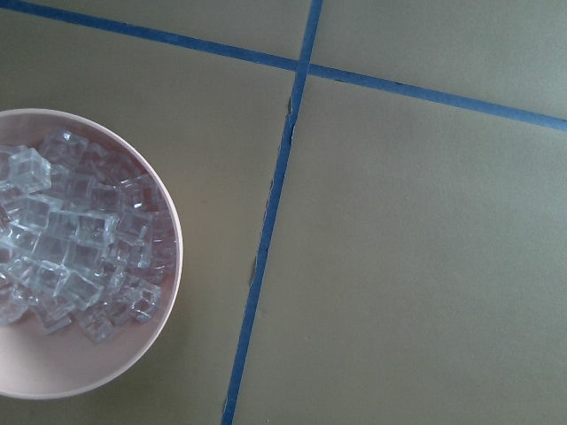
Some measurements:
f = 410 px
What's the distance from my viewpoint to the spot at pixel [243, 214]? [mm]
=> 379
How far off is the spot at pixel [371, 115] from whoever took this picture? [mm]
=> 378
Find the depth of the spot at pixel [112, 401]. [mm]
=> 382
